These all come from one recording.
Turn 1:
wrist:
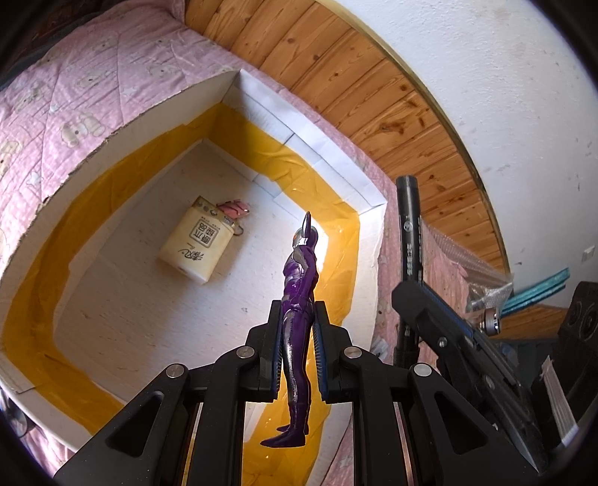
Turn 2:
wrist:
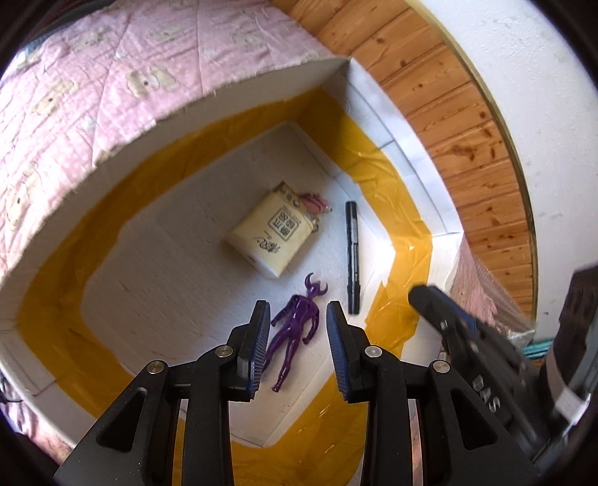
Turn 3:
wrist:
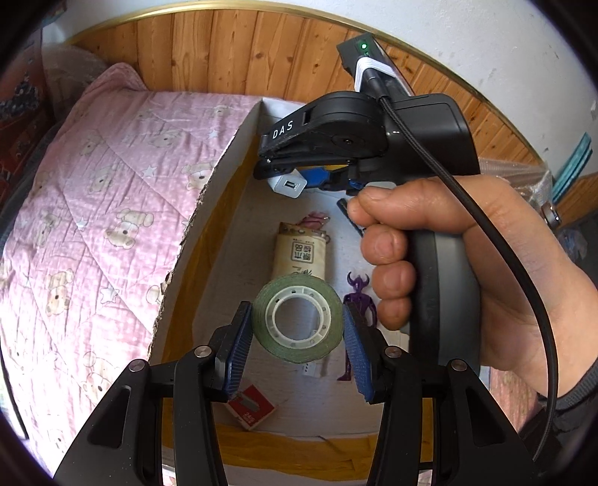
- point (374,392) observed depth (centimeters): 6
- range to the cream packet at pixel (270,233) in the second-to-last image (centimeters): 19
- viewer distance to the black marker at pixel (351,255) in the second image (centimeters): 26
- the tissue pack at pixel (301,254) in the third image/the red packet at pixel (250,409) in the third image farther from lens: tissue pack
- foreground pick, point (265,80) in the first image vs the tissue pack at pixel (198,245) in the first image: tissue pack at pixel (198,245) in the first image
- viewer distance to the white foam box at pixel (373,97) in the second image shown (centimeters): 17
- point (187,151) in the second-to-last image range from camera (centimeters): 11
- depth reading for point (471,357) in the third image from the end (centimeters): 7
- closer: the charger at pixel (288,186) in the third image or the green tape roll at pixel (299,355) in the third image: green tape roll
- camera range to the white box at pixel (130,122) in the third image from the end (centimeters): 10
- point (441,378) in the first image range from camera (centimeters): 6
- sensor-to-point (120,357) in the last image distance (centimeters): 16
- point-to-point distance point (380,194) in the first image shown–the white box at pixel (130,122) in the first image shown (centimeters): 24
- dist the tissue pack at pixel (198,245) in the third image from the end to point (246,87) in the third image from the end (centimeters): 16
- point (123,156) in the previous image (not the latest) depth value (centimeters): 6
